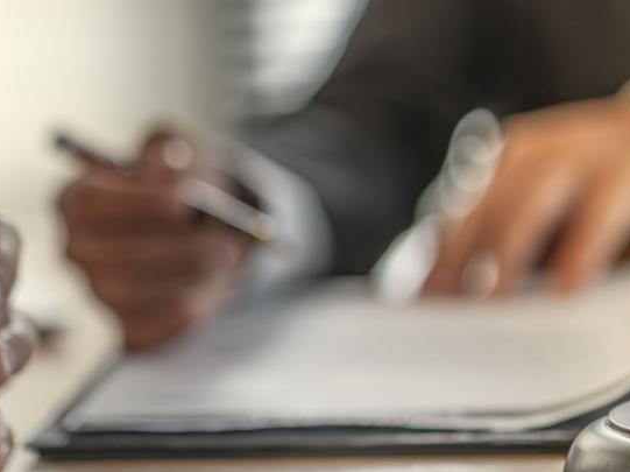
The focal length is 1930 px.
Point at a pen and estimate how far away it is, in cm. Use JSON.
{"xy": [188, 192], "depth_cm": 103.2}
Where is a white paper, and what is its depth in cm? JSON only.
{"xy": [396, 360], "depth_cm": 87.3}
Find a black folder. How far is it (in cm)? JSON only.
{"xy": [320, 437], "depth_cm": 73.4}
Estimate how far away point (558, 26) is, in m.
1.440
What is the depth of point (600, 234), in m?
1.084
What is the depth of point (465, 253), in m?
1.102
